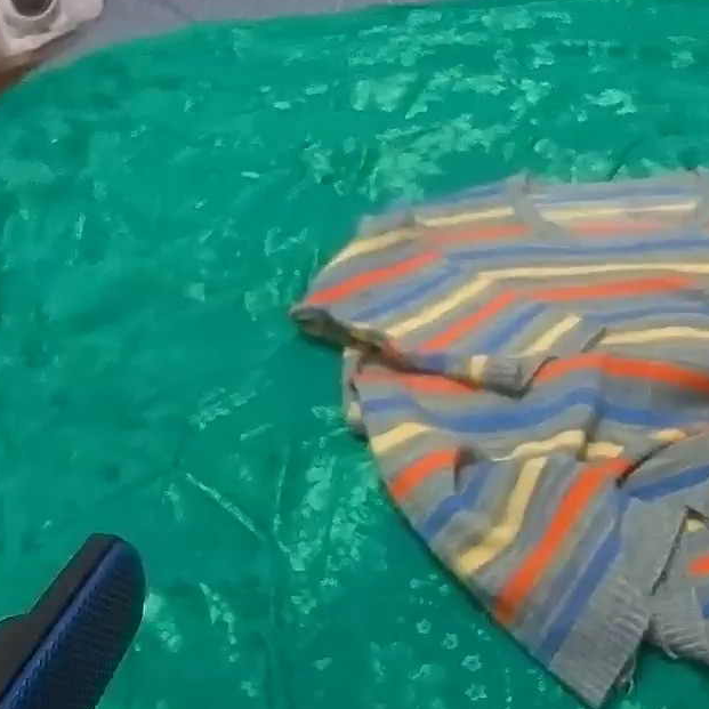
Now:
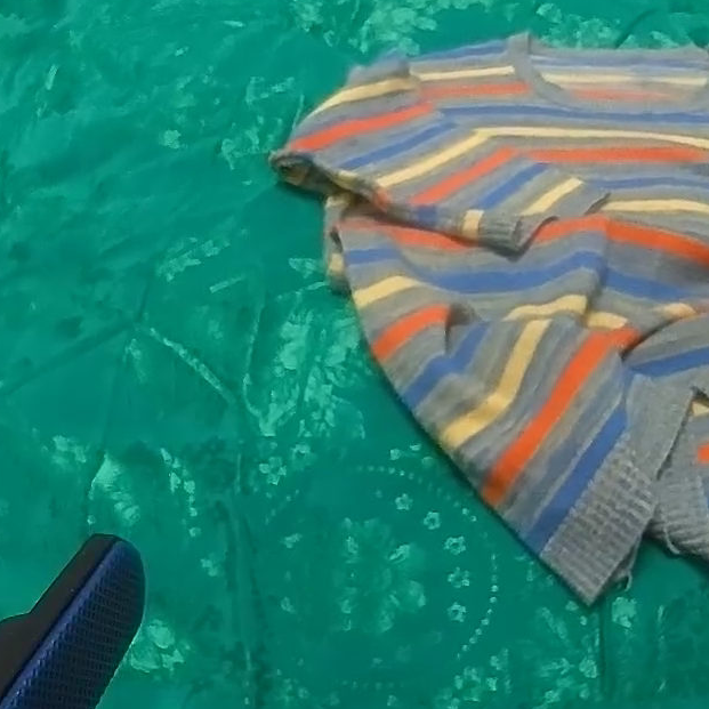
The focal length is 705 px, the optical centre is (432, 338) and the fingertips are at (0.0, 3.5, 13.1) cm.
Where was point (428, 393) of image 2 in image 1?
[441, 528]
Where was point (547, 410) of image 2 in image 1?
[548, 538]
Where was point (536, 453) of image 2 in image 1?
[539, 578]
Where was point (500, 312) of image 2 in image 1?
[505, 450]
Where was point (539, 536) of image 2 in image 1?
[547, 651]
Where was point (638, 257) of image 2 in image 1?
[632, 389]
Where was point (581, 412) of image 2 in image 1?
[579, 538]
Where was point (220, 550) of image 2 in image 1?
[258, 674]
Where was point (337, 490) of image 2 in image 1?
[363, 617]
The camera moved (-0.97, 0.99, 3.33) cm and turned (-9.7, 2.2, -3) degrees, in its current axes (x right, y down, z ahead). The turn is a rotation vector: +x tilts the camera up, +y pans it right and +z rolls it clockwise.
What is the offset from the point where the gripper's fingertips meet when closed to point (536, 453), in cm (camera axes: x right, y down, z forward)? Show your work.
Same point in image 1: (539, 578)
Lens distortion: too large to triangulate
Depth ≈ 28.4 cm
Right of the camera = (x − centre x) × depth / focal length = (536 − 432) × 28.4 / 705 = 4.2 cm
Down from the camera = (y − centre y) × depth / focal length = (453 − 338) × 28.4 / 705 = 4.6 cm
Offset = (right, down, depth) − fingertips = (4.2, 4.6, 28.4) − (0.0, 3.5, 13.1) = (4.2, 1.1, 15.3) cm
Between the fingers? no
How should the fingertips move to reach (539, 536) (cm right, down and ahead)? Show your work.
Same point in image 1: (547, 651)
Lens distortion: too large to triangulate
Depth ≈ 27.2 cm
Right of the camera ≈ 4.3 cm
Down from the camera ≈ 7.9 cm
Offset = (right, down, depth) − fingertips = (4.3, 7.9, 27.2) − (0.0, 3.5, 13.1) = (4.3, 4.4, 14.1) cm
Between the fingers? no
